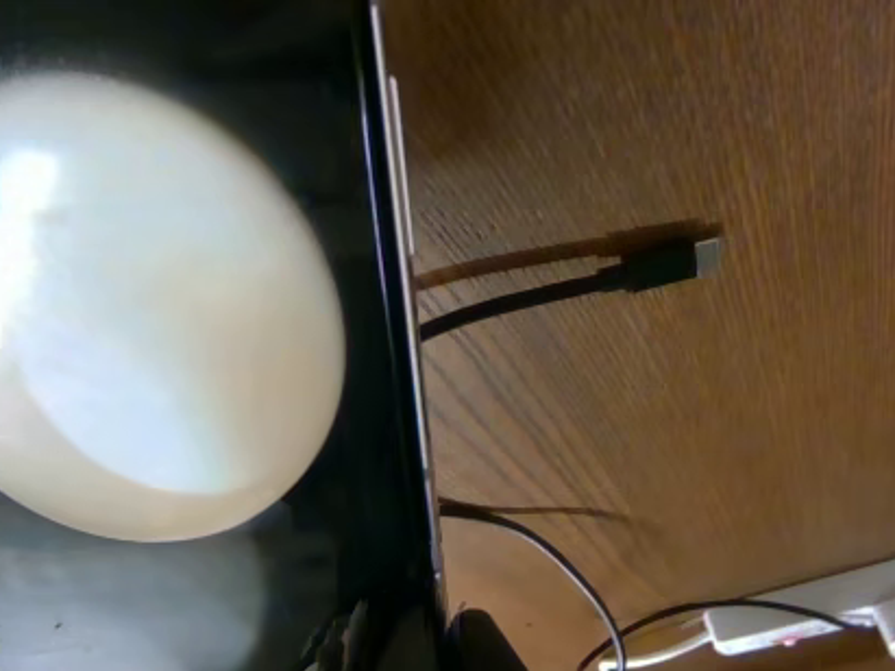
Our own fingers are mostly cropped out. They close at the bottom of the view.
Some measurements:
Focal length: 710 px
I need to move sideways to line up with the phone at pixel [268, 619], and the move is 2.0 cm left.
